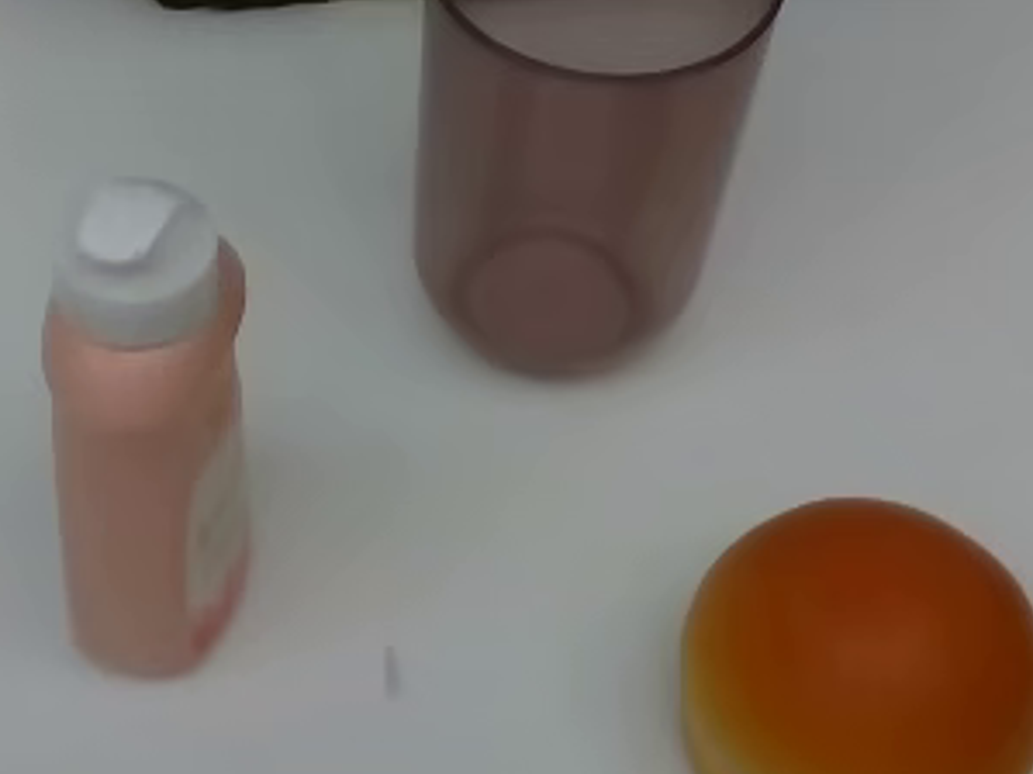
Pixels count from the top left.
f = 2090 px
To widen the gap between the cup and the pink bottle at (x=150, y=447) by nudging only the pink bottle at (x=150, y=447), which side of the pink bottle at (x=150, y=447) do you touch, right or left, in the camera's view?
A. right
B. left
A
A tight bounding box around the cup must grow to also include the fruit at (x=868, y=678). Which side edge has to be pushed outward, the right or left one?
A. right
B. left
A
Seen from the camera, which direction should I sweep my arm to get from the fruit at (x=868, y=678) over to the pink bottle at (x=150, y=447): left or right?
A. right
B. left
B
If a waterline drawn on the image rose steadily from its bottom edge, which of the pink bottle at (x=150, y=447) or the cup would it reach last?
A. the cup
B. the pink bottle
A
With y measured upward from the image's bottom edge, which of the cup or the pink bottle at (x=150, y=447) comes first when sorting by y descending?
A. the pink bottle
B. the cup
B
